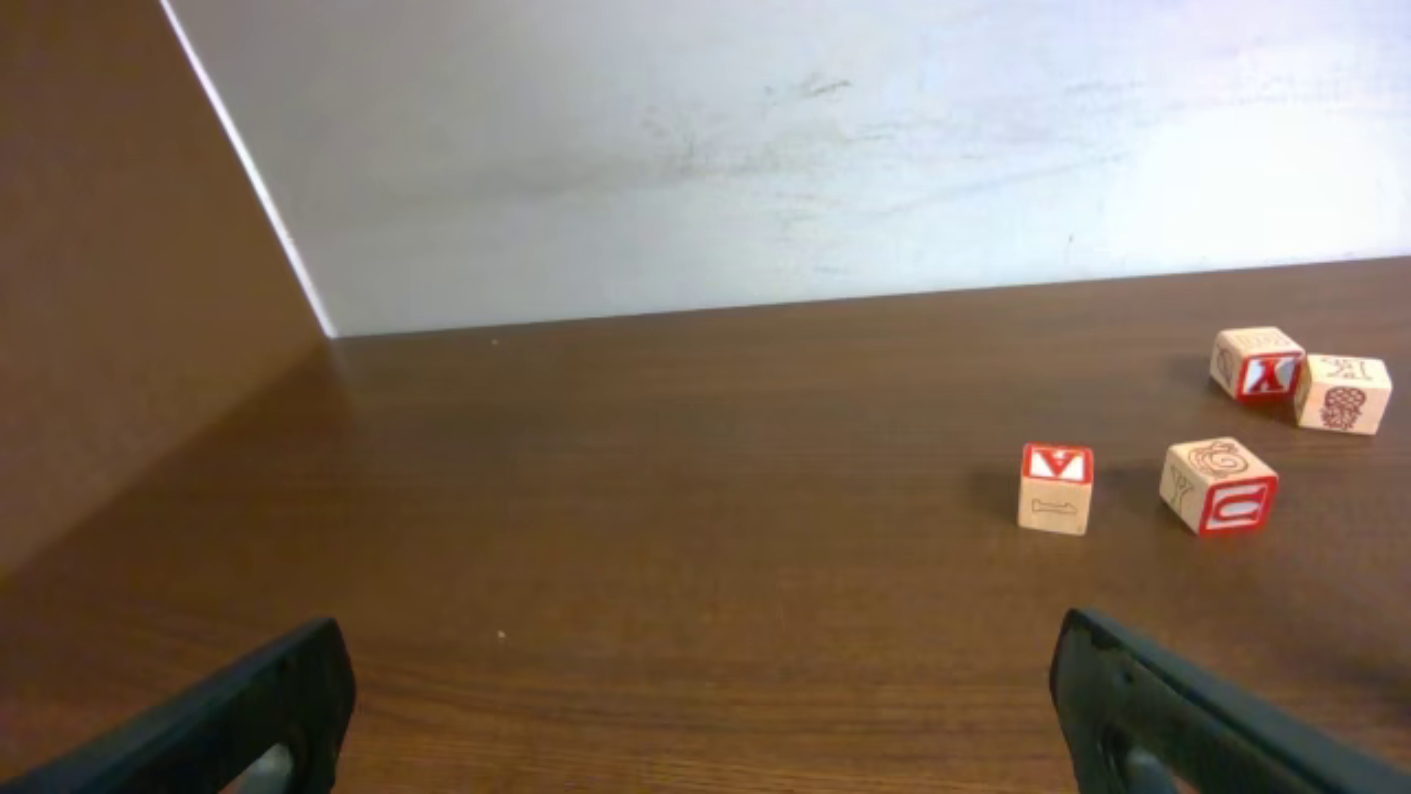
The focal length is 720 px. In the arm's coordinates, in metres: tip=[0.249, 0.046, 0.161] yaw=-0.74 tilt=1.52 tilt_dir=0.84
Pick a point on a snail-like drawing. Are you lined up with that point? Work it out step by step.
Snail-like drawing: pixel (1345, 398)
Where the gripper would land if lowered vertically: below the image
Error right in the image ~ 0.304 m
Error up in the image ~ 0.246 m
Image right, in the arm's axes = (cos(yaw), sin(yaw)) = (cos(-0.74), sin(-0.74)) = (0.738, -0.674)
Image up, in the arm's axes = (-sin(yaw), cos(yaw)) = (0.674, 0.738)
Move = error right * image right + error up * image up = 0.304 * (0.738, -0.674) + 0.246 * (0.674, 0.738) = (0.390, -0.023) m
New position = tip + move = (0.249, 0.046) + (0.390, -0.023) = (0.639, 0.023) m
Length of the move = sqrt(0.390**2 + (-0.023)**2) = 0.391 m
Lined up (within 0.02 m)? 0.391 >= 0.02, so no
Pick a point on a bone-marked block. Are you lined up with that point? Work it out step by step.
Bone-marked block: pixel (1054, 473)
Where the gripper would land if lowered vertically: below the image
Error right in the image ~ 0.142 m
Error up in the image ~ 0.207 m
Image right, in the arm's axes = (cos(yaw), sin(yaw)) = (cos(-0.74), sin(-0.74)) = (0.738, -0.674)
Image up, in the arm's axes = (-sin(yaw), cos(yaw)) = (0.674, 0.738)
Move = error right * image right + error up * image up = 0.142 * (0.738, -0.674) + 0.207 * (0.674, 0.738) = (0.244, 0.057) m
New position = tip + move = (0.249, 0.046) + (0.244, 0.057) = (0.493, 0.103) m
Length of the move = sqrt(0.244**2 + 0.057**2) = 0.251 m
Lined up (within 0.02 m)? 0.251 >= 0.02, so no
